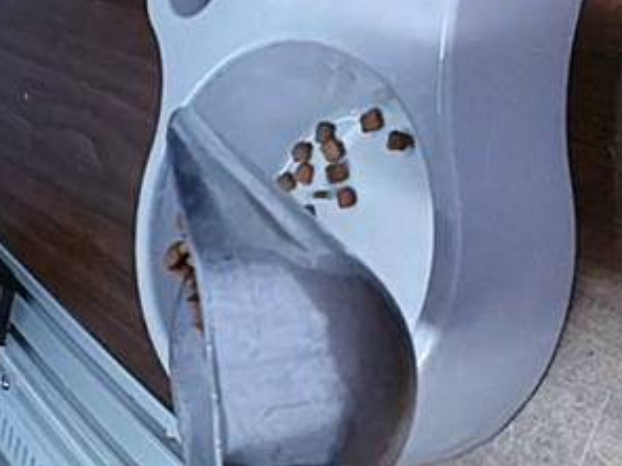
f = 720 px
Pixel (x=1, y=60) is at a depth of 47.5 centimetres.
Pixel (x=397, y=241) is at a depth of 24.3 centimetres.
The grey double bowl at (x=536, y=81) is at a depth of 19.5 centimetres.
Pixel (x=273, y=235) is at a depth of 10.9 centimetres.
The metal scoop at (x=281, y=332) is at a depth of 9.7 centimetres.
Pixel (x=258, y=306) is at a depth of 9.8 centimetres.
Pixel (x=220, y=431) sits 9.1 centimetres from the camera.
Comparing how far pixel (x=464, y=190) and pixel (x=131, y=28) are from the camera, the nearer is pixel (x=464, y=190).
